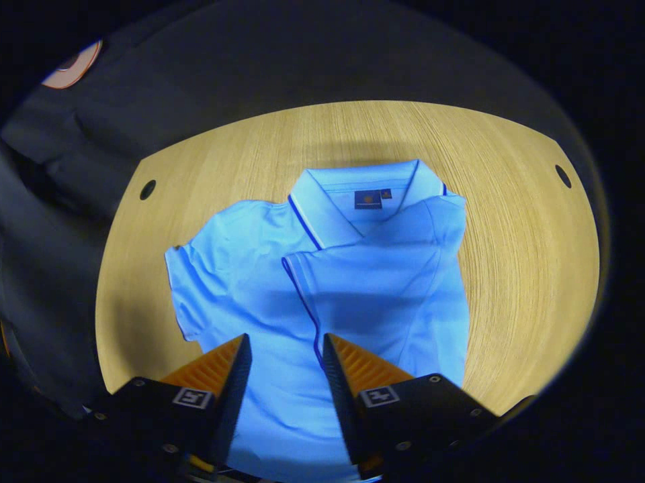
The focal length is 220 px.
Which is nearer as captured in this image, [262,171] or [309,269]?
[309,269]

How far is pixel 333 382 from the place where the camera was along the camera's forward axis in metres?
0.098

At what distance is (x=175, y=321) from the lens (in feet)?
0.716

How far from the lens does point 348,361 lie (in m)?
0.106

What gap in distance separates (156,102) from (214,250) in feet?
1.114

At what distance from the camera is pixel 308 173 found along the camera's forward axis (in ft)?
0.791

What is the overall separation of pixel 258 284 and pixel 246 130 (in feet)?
0.993

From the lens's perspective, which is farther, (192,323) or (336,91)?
(336,91)

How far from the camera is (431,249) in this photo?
17.9 centimetres

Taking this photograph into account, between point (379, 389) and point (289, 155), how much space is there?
29.9 cm

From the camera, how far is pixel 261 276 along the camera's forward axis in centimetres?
21.9

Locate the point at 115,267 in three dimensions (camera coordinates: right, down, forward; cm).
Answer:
(-41.1, 5.8, 28.1)

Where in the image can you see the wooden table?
(509,221)

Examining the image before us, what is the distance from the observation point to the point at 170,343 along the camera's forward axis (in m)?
0.208

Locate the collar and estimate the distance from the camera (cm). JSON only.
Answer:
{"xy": [368, 195], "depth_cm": 22.6}

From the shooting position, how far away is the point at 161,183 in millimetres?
323

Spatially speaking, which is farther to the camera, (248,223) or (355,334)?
(248,223)

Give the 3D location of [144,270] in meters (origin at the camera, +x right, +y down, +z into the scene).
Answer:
(-0.286, 0.054, 0.259)

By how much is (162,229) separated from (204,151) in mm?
184

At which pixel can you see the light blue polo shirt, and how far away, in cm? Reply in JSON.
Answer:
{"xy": [255, 281], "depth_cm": 21.9}
